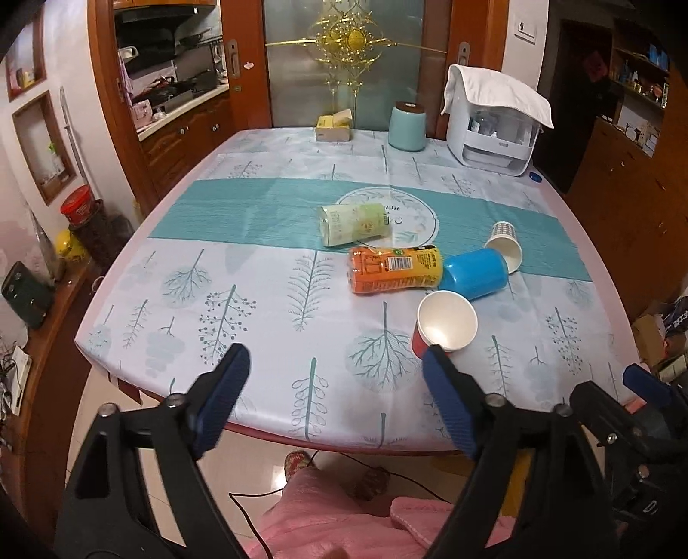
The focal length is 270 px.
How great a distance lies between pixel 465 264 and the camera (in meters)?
0.35

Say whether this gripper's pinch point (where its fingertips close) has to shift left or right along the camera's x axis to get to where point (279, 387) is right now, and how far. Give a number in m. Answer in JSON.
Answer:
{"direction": "left", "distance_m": 0.071}

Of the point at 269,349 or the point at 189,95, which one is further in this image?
the point at 189,95

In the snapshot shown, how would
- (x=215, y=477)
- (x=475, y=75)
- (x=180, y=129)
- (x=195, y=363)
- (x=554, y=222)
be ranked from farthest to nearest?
1. (x=180, y=129)
2. (x=215, y=477)
3. (x=554, y=222)
4. (x=475, y=75)
5. (x=195, y=363)

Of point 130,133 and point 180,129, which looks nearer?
point 130,133

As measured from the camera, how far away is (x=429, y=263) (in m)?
0.35

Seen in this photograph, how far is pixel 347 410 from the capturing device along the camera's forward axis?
281mm

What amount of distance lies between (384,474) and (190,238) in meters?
0.97

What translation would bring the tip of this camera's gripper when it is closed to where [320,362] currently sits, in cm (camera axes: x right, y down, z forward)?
(-2.2, 8.0, 19.0)

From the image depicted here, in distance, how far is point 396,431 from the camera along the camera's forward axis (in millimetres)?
261

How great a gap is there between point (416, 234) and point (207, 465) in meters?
1.12

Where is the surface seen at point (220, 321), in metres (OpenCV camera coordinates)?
(-0.172, 0.073, 0.357)

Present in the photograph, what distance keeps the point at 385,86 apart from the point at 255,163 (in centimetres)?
54.0

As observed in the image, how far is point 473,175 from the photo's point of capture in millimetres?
657

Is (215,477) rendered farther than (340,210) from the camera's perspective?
Yes

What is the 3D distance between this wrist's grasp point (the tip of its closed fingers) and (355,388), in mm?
200

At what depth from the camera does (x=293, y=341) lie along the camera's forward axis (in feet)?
1.12

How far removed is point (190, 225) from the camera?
1.640ft

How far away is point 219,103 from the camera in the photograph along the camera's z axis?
68.54 inches

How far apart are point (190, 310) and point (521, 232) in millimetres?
683

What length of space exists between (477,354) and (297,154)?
2.211ft

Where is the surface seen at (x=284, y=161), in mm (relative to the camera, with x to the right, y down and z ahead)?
(-147, -302, 673)

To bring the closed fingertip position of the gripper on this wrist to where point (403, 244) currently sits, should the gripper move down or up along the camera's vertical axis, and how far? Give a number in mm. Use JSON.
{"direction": "up", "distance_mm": 84}

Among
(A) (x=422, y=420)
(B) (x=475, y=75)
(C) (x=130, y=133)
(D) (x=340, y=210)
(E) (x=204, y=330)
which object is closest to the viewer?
(A) (x=422, y=420)

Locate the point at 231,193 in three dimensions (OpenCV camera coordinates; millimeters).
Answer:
(-254, -187, 575)

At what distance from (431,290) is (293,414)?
0.889ft

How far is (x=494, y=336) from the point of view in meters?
0.34
